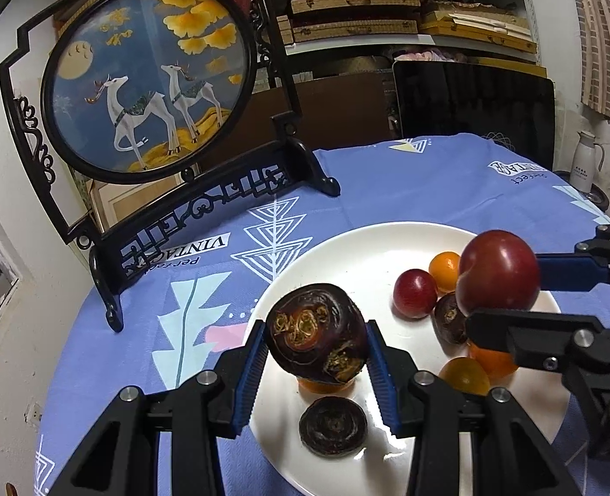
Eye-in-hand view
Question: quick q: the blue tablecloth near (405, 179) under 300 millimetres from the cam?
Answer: Nope

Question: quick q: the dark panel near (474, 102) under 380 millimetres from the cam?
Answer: Nope

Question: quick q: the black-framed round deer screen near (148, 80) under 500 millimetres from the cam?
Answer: Yep

